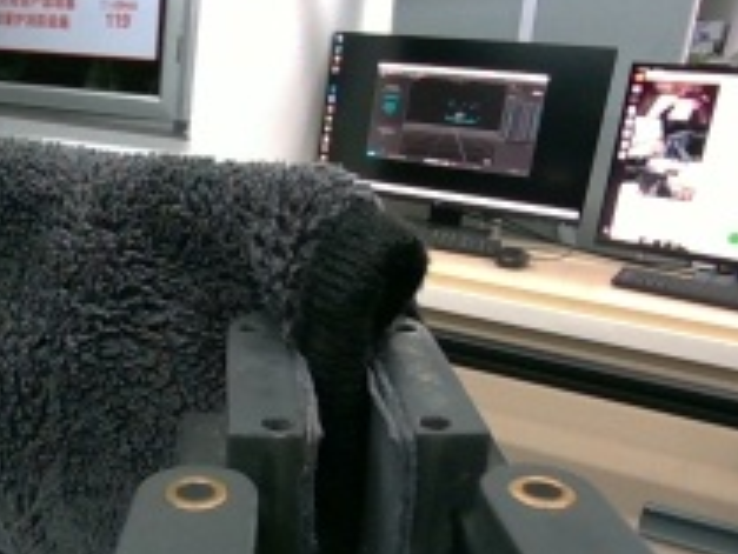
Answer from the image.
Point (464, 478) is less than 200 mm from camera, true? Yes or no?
Yes
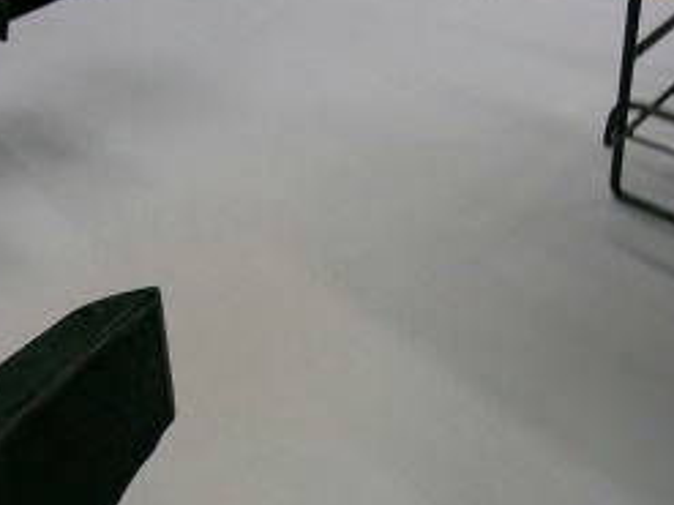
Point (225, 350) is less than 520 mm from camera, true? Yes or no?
Yes
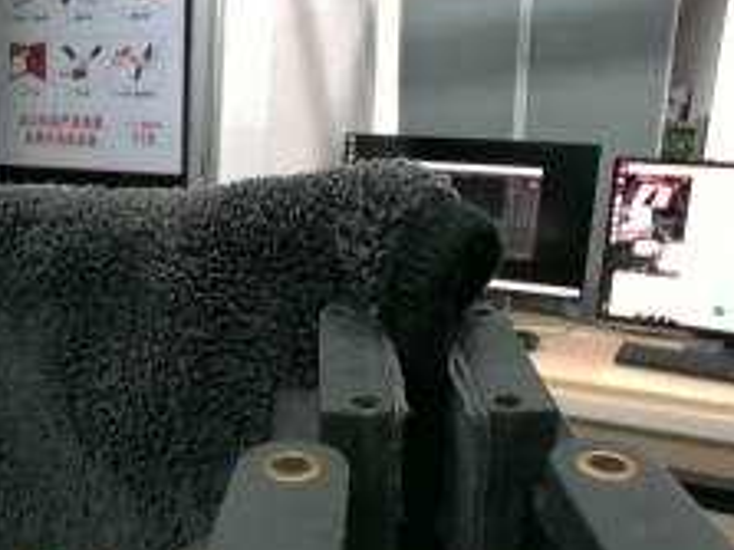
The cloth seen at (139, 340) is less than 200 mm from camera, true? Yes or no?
Yes
